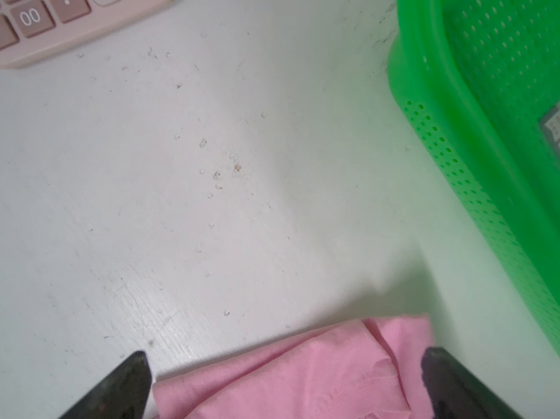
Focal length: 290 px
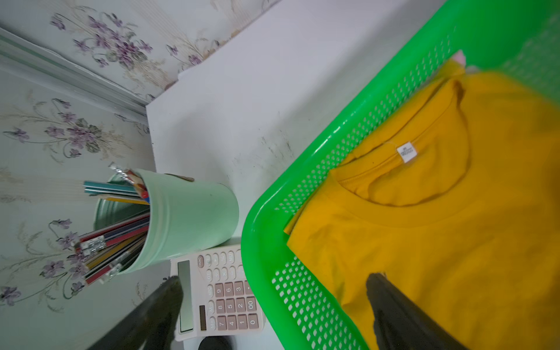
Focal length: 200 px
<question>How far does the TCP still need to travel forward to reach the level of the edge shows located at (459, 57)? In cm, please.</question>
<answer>17</answer>
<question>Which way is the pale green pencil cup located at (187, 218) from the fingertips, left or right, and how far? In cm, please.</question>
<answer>left by 11</answer>
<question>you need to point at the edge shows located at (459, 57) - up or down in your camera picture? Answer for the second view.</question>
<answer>up</answer>
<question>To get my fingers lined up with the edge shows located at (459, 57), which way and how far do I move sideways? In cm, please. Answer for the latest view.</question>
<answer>right by 19</answer>
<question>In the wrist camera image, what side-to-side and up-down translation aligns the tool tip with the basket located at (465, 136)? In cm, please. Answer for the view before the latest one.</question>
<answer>right by 7 and up by 6</answer>
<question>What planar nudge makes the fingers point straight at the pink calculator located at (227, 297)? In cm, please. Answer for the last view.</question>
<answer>left by 8 and down by 21</answer>
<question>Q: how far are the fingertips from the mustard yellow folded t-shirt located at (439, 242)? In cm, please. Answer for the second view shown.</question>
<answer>19</answer>
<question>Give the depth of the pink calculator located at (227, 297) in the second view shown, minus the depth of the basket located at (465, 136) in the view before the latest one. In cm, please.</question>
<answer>18</answer>
